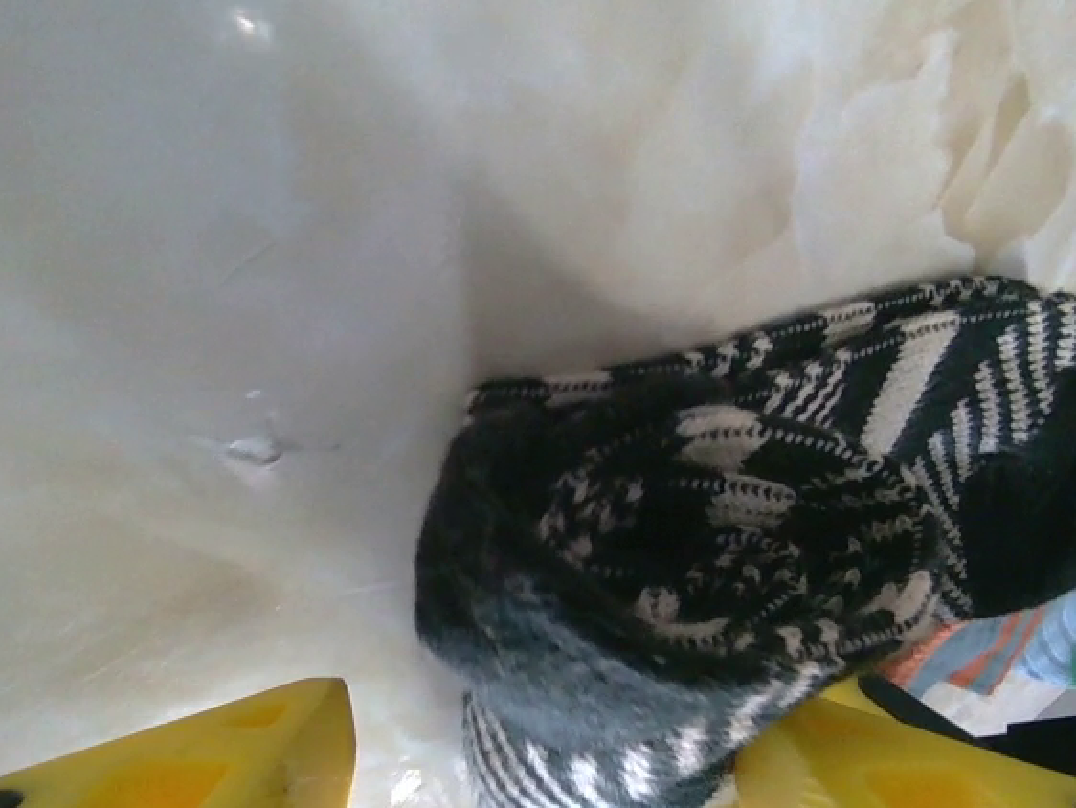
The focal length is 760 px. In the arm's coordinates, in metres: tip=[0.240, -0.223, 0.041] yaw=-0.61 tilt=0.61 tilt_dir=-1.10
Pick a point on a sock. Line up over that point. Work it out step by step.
Sock: pixel (676, 540)
Where the gripper would land: (545, 721)
Gap right in the image ≈ 0.020 m
Gap up in the image ≈ 0.018 m
Image right, in the arm's axes = (cos(yaw), sin(yaw)) = (cos(-0.61), sin(-0.61)) = (0.820, -0.573)
Image up, in the arm's axes = (-sin(yaw), cos(yaw)) = (0.573, 0.820)
Move = gap right × image right + gap up × image up = 0.020 × (0.820, -0.573) + 0.018 × (0.573, 0.820) = (0.027, 0.003) m
Target = tip + move = (0.240, -0.223) + (0.027, 0.003) = (0.267, -0.220) m
Distance to move = √(0.027² + 0.003²) = 0.027 m
Lined up before moving (within 0.02 m)? 0.027 ≥ 0.02, so no
